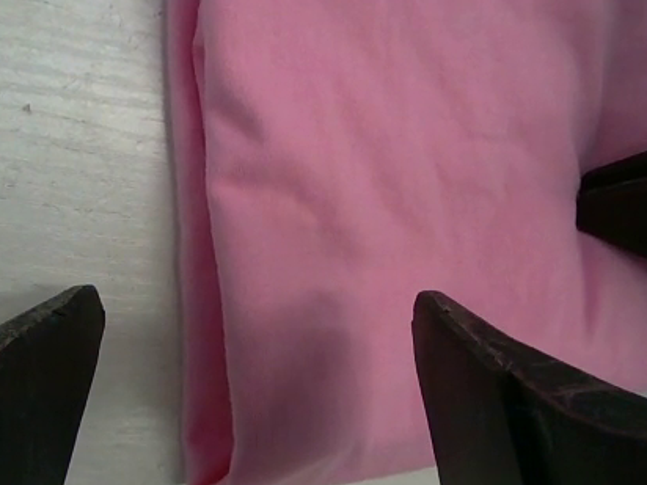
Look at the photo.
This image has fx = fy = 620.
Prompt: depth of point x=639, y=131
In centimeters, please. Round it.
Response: 24 cm

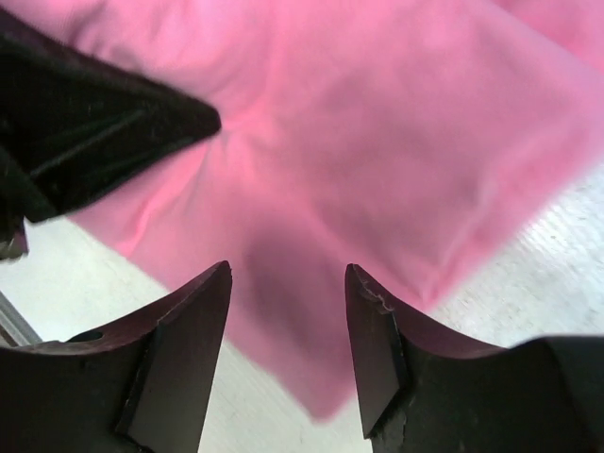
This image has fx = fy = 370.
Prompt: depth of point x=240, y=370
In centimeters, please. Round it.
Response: 22 cm

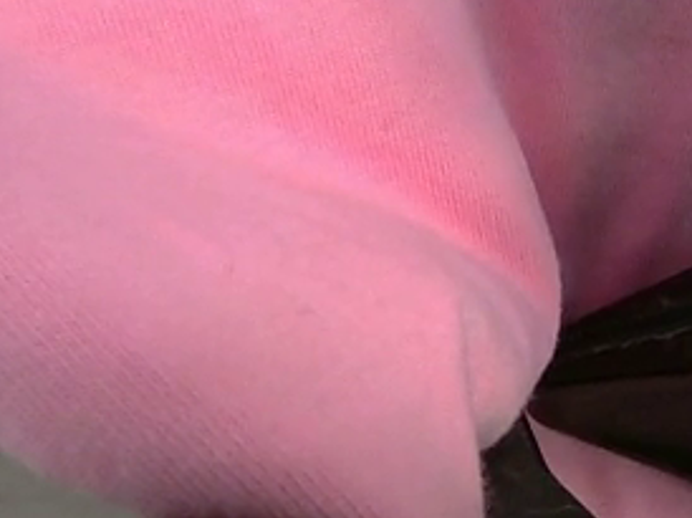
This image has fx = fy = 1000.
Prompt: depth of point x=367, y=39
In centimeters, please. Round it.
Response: 12 cm

